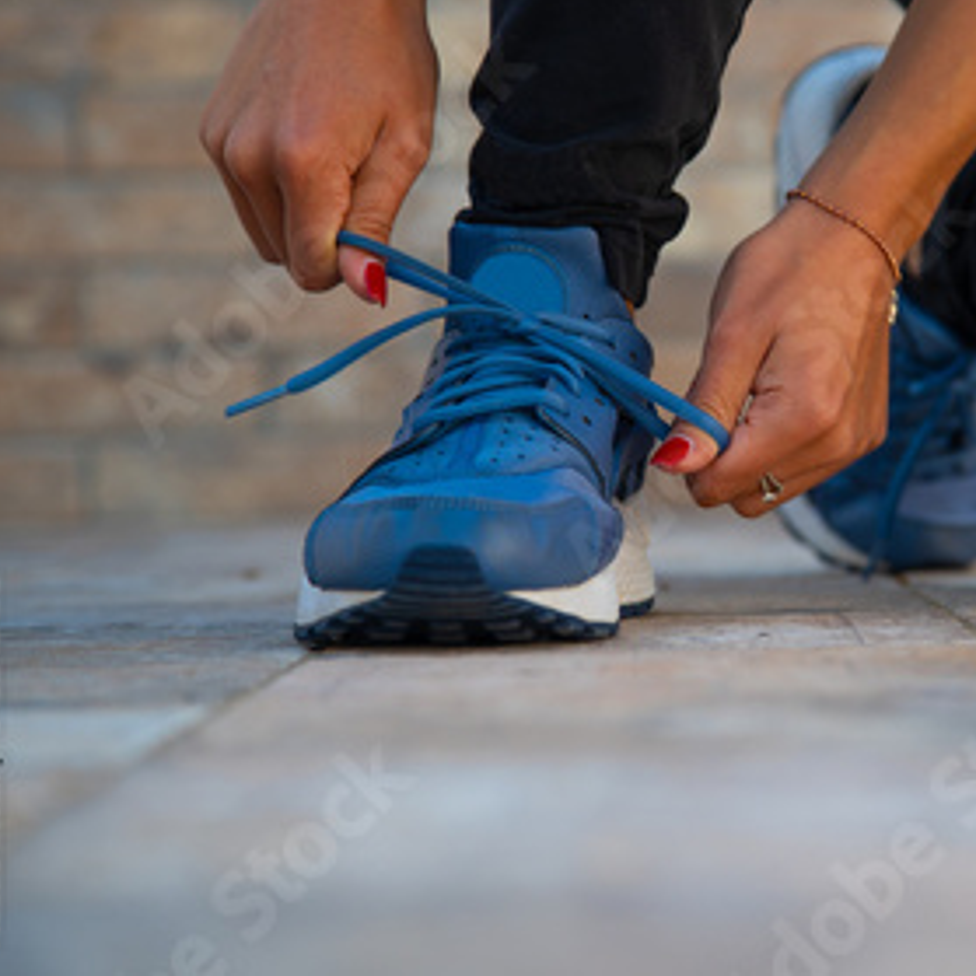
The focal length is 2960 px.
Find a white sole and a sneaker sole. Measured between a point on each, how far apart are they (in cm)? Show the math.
White sole: pixel (554, 603), depth ≈ 98.0 cm
Sneaker sole: pixel (477, 603), depth ≈ 96.8 cm
Gap in the image plane ≈ 2.4 cm
Depth gap = 98.0 - 96.8 = 1.2 cm
Distance = √(gap in the image plane² + depth gap²) = √(2.4² + 1.2²) = 2.7 cm
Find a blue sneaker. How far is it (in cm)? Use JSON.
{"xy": [925, 397], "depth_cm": 141.3}
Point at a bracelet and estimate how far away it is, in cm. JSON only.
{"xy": [865, 236], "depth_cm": 102.4}
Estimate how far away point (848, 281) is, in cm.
101.4
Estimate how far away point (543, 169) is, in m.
1.045
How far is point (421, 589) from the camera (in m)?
0.963
